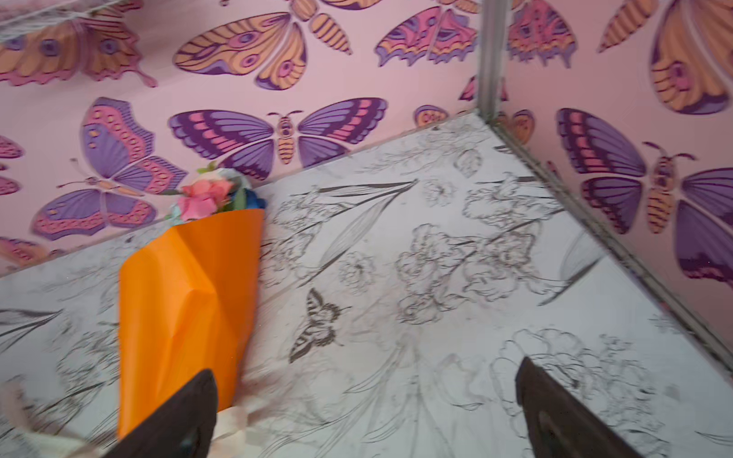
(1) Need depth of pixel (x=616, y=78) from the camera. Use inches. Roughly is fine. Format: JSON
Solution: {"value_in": 14}
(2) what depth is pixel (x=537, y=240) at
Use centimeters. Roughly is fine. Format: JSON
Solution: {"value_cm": 40}
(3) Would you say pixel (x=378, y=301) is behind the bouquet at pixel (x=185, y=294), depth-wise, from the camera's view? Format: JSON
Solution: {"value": true}
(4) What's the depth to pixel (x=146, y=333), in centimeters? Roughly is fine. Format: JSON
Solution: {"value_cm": 31}
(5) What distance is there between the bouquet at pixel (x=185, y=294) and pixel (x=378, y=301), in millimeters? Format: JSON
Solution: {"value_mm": 218}
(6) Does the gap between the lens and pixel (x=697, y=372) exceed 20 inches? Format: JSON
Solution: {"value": false}
